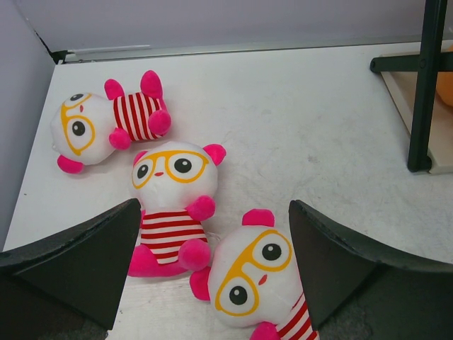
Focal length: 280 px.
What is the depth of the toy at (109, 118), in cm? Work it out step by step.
True span ≈ 18.0 cm
Edges: (54, 143), (162, 96)
Apparent span = √((162 − 54)² + (143 − 96)²) = 118 px
Distance = focal length × true span ÷ apparent span = 280 × 18.0 ÷ 118 = 42.7 cm
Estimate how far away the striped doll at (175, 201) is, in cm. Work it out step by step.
True span ≈ 17.4 cm
Edges: (170, 276), (180, 142)
Apparent span = √((180 − 170)² + (276 − 142)²) = 134 px
Distance = focal length × true span ÷ apparent span = 280 × 17.4 ÷ 134 = 36.4 cm
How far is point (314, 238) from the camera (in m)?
0.11
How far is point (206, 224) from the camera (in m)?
0.41
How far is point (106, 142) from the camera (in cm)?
41.7
